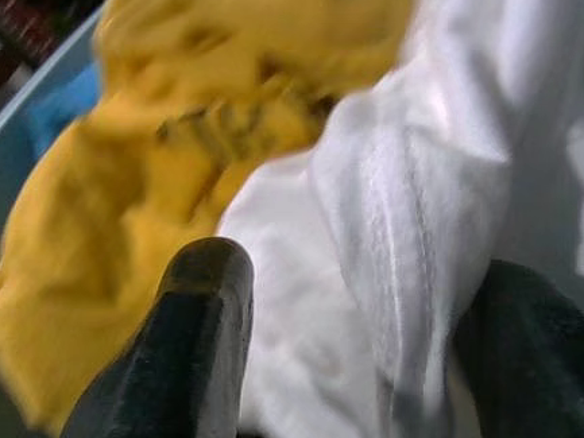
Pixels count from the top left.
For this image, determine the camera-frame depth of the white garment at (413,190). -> 79 millimeters
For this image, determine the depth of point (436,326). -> 74 millimeters
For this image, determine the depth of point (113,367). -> 67 millimeters
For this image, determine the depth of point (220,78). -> 192 millimeters
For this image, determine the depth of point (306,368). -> 99 millimeters
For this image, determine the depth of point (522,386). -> 67 millimeters
